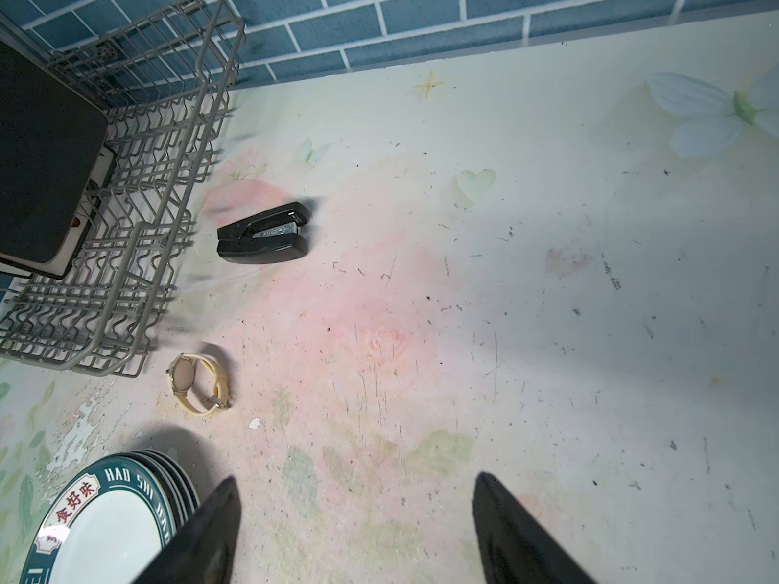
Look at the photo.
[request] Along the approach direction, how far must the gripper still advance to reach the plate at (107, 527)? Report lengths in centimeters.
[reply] 12.6 cm.
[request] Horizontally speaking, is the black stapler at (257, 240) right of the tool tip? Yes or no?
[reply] No.
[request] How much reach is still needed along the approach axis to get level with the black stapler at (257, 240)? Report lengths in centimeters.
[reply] 26.9 cm.
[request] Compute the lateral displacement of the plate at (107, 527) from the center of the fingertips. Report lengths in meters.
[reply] Left by 0.232 m.
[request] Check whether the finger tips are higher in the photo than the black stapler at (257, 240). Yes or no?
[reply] No.
